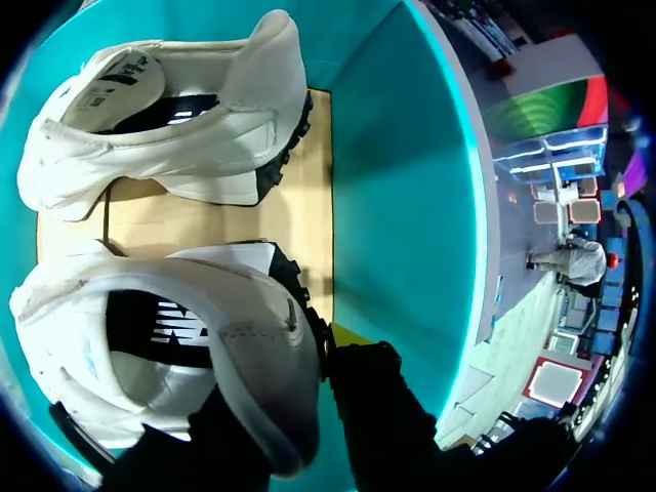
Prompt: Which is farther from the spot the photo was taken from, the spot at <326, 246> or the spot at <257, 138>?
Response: the spot at <326, 246>

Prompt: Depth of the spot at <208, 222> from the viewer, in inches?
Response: about 6.1 in

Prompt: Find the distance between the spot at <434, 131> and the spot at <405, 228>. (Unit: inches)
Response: about 2.0 in

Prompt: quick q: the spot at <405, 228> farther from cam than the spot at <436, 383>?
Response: yes

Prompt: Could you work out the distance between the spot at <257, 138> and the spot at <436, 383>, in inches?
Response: about 5.6 in

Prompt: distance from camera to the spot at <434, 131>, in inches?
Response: about 3.1 in

